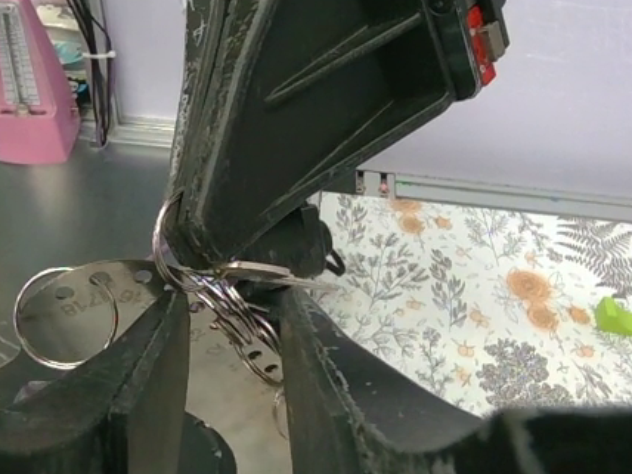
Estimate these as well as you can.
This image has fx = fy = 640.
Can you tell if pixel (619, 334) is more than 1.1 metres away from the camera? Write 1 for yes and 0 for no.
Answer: 0
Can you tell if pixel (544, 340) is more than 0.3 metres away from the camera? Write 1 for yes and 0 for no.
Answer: 1
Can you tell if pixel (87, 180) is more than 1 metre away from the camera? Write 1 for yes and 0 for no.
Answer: 0
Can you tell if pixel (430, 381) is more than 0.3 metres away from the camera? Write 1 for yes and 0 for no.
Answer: 1
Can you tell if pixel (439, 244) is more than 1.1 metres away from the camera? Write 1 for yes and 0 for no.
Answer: 0
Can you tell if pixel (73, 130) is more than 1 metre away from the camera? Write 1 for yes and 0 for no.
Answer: 0
